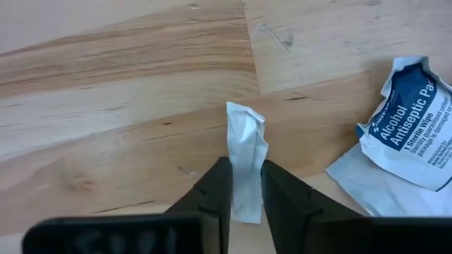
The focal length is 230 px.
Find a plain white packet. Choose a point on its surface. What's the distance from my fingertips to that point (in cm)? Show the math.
Where the fingertips would meet: at (249, 169), depth ≈ 11.0 cm
Plain white packet: at (247, 144), depth ≈ 10.2 cm
Forward = object depth - fingertip depth = 10.2 - 11.0 = -0.8 cm
Right of the fingertips ≈ -0.1 cm
Down from the fingertips ≈ -1.2 cm
Straight-line distance = √(forward² + right² + down²) = √((-0.8)² + (-0.1)² + (-1.2)²) = 1.4 cm
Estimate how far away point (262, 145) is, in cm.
10.4
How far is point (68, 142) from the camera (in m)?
0.113
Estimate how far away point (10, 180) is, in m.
0.120
